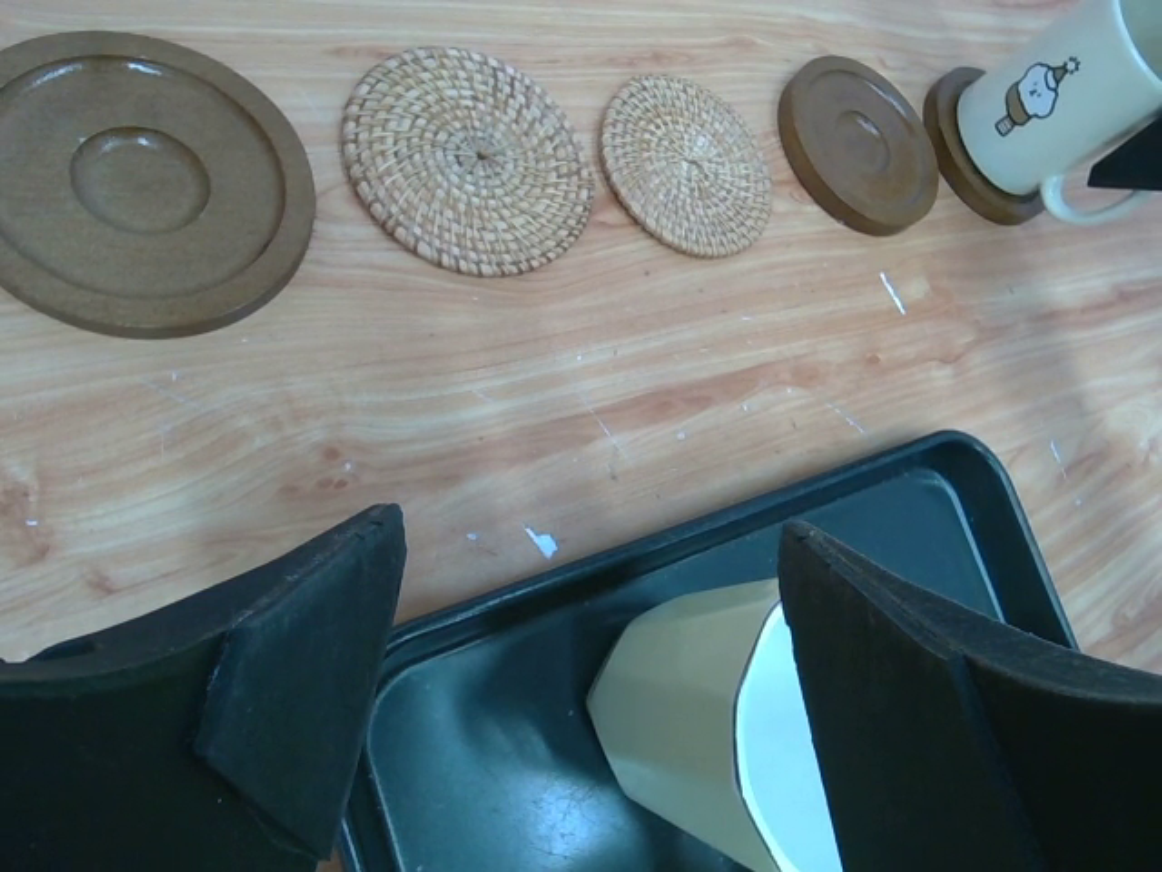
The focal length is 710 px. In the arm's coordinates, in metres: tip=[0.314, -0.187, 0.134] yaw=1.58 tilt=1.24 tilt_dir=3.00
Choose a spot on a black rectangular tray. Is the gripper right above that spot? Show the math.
Black rectangular tray: at (485, 772)
Where the gripper would land: (457, 592)
Offset right in the image: about 0.015 m
Offset up in the image: about -0.060 m
Image right, in the arm's axes = (cos(yaw), sin(yaw)) = (cos(1.58), sin(1.58)) = (-0.009, 1.000)
Image up, in the arm's axes = (-sin(yaw), cos(yaw)) = (-1.000, -0.009)
Move = offset right * image right + offset up * image up = 0.015 * (-0.009, 1.000) + (-0.060) * (-1.000, -0.009) = (0.060, 0.016) m
Goal = tip + move = (0.314, -0.187) + (0.060, 0.016) = (0.374, -0.171) m
Length of the move = sqrt(0.060^2 + 0.016^2) = 0.062 m
Lined up (within 0.02 m)? 0.062 >= 0.02, so no
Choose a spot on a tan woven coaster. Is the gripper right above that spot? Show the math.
Tan woven coaster: at (462, 155)
Where the gripper would land: (457, 592)
Offset right in the image: about -0.017 m
Offset up in the image: about 0.176 m
Image right, in the arm's axes = (cos(yaw), sin(yaw)) = (cos(1.58), sin(1.58)) = (-0.009, 1.000)
Image up, in the arm's axes = (-sin(yaw), cos(yaw)) = (-1.000, -0.009)
Move = offset right * image right + offset up * image up = -0.017 * (-0.009, 1.000) + 0.176 * (-1.000, -0.009) = (-0.176, -0.019) m
Goal = tip + move = (0.314, -0.187) + (-0.176, -0.019) = (0.138, -0.206) m
Length of the move = sqrt((-0.176)^2 + (-0.019)^2) = 0.177 m
Lined up (within 0.02 m)? 0.177 >= 0.02, so no
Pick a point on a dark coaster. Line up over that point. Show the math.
Dark coaster: at (857, 146)
Where the gripper would land: (457, 592)
Offset right in the image: about 0.202 m
Offset up in the image: about 0.262 m
Image right, in the arm's axes = (cos(yaw), sin(yaw)) = (cos(1.58), sin(1.58)) = (-0.009, 1.000)
Image up, in the arm's axes = (-sin(yaw), cos(yaw)) = (-1.000, -0.009)
Move = offset right * image right + offset up * image up = 0.202 * (-0.009, 1.000) + 0.262 * (-1.000, -0.009) = (-0.264, 0.200) m
Goal = tip + move = (0.314, -0.187) + (-0.264, 0.200) = (0.050, 0.013) m
Length of the move = sqrt((-0.264)^2 + 0.200^2) = 0.331 m
Lined up before the move (within 0.02 m)? 0.331 >= 0.02, so no
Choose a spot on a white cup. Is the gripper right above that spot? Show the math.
White cup: at (1079, 89)
Where the gripper would land: (457, 592)
Offset right in the image: about 0.298 m
Offset up in the image: about 0.282 m
Image right, in the arm's axes = (cos(yaw), sin(yaw)) = (cos(1.58), sin(1.58)) = (-0.009, 1.000)
Image up, in the arm's axes = (-sin(yaw), cos(yaw)) = (-1.000, -0.009)
Move = offset right * image right + offset up * image up = 0.298 * (-0.009, 1.000) + 0.282 * (-1.000, -0.009) = (-0.285, 0.295) m
Goal = tip + move = (0.314, -0.187) + (-0.285, 0.295) = (0.029, 0.108) m
Length of the move = sqrt((-0.285)^2 + 0.295^2) = 0.410 m
Lined up (within 0.02 m)? 0.410 >= 0.02, so no
